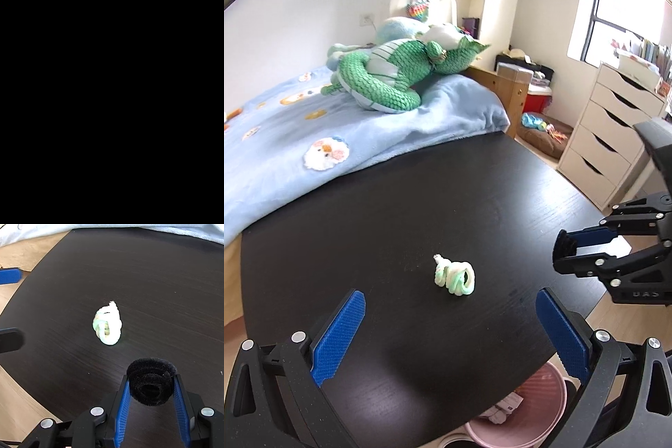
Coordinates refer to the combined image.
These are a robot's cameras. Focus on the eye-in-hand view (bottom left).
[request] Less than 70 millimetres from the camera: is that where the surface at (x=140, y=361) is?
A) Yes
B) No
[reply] B)
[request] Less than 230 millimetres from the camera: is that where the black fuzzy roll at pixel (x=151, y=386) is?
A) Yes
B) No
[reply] A)
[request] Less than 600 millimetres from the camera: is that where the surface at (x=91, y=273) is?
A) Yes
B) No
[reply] A)
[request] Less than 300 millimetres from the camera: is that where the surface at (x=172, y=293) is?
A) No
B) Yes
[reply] B)
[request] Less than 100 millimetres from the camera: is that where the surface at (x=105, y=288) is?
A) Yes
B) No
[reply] B)
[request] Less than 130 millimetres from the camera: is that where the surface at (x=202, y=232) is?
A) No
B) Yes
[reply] A)
